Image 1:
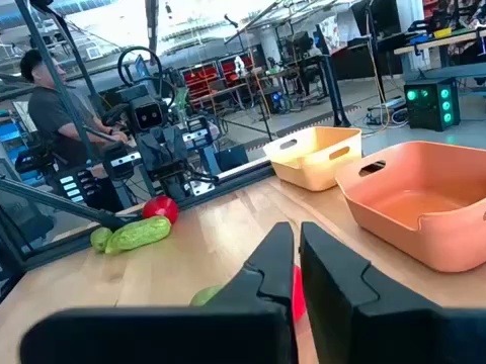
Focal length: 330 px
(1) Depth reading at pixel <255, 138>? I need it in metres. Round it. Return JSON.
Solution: {"answer_m": 4.6}
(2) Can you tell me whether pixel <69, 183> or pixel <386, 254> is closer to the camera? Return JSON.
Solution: {"answer": "pixel <386, 254>"}
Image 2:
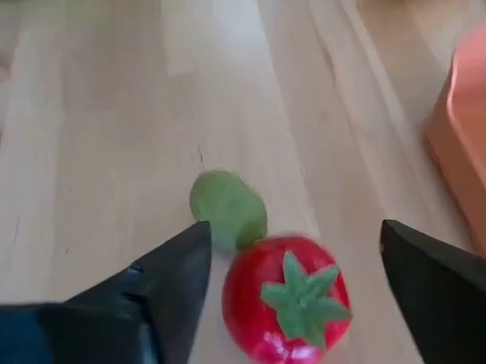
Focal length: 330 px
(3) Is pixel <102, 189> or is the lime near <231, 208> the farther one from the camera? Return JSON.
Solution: {"answer": "pixel <102, 189>"}
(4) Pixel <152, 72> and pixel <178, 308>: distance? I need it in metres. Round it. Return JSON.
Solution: {"answer_m": 0.3}
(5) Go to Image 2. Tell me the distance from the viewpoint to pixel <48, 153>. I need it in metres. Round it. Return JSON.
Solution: {"answer_m": 0.3}
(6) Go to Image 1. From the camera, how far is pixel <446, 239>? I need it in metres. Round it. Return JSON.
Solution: {"answer_m": 0.3}
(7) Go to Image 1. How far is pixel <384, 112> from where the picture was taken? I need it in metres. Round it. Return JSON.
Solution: {"answer_m": 4.2}
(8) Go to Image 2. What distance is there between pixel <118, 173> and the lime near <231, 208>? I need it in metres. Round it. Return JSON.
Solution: {"answer_m": 0.1}
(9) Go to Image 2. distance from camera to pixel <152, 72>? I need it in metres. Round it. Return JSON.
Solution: {"answer_m": 0.3}
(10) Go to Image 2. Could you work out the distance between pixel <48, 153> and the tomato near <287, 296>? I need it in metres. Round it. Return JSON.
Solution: {"answer_m": 0.2}
